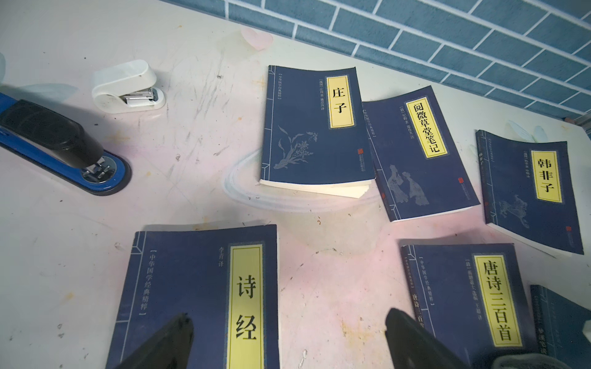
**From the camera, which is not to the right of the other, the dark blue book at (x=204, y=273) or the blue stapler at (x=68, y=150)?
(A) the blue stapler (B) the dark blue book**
A

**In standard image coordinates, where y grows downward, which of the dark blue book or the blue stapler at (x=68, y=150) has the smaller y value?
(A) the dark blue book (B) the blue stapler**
B

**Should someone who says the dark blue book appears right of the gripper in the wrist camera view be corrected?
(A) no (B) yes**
B

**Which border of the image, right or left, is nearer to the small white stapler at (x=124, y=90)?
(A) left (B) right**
A

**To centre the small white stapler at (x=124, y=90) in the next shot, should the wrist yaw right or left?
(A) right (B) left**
B

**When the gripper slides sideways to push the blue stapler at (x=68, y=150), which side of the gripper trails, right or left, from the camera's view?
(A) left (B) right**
B

